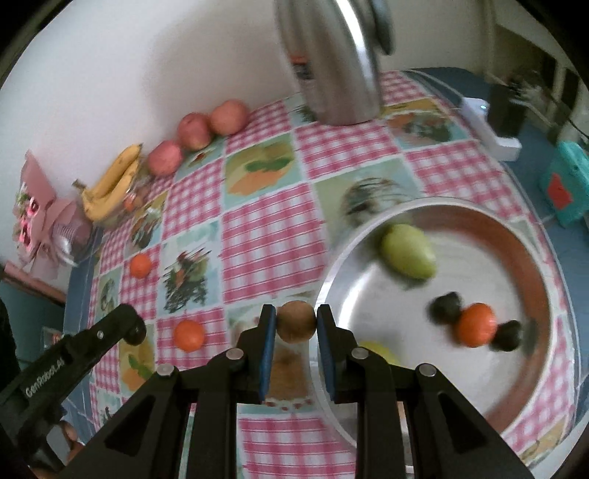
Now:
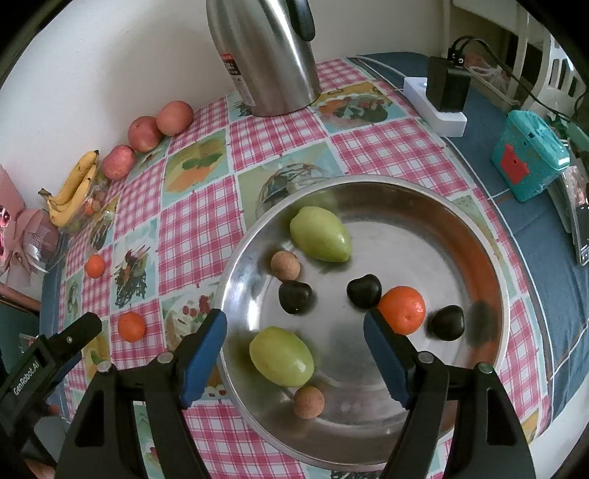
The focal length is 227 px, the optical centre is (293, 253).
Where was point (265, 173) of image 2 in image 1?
[342, 184]
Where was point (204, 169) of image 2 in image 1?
[272, 173]
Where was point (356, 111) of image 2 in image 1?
[423, 129]
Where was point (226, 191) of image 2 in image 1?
[302, 198]
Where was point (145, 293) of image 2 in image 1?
[205, 300]
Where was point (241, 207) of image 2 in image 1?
[321, 217]
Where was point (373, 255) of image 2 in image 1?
[451, 273]
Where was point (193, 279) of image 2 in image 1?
[268, 289]
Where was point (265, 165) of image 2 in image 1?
[342, 175]
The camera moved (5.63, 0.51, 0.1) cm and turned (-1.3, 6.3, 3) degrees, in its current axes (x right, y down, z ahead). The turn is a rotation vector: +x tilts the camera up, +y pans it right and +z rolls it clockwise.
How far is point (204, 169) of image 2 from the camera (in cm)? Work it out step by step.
Same point in image 1: (272, 173)
Lens distortion: too large to triangulate
Depth ≈ 27.0 cm
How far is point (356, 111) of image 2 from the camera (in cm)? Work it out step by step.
Same point in image 1: (423, 129)
Lens distortion: too large to triangulate
Depth ≈ 24.4 cm
